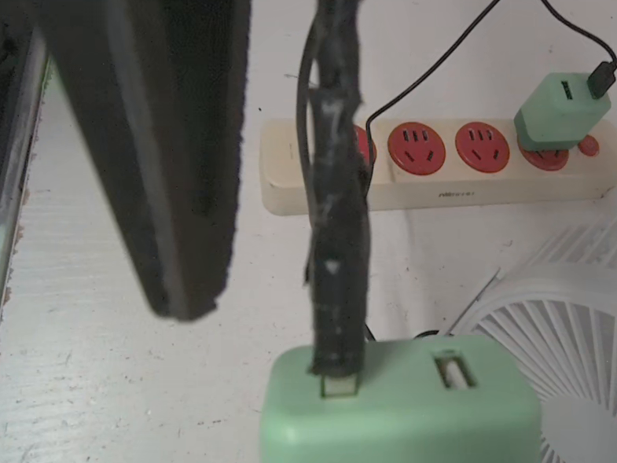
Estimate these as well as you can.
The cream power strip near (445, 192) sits thirty-two centimetres from the camera.
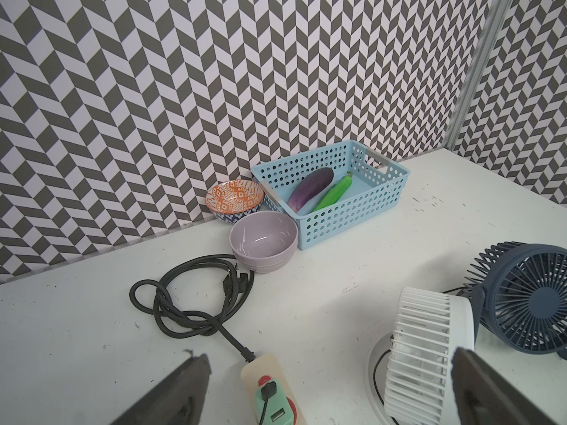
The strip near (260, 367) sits twenty-eight centimetres from the camera.
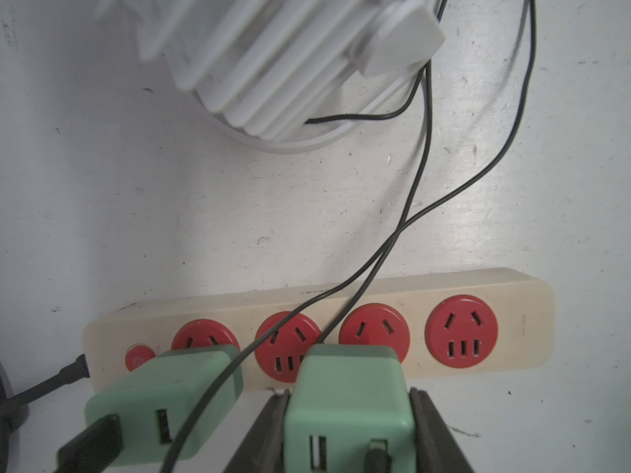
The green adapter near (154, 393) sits nine centimetres from the camera.
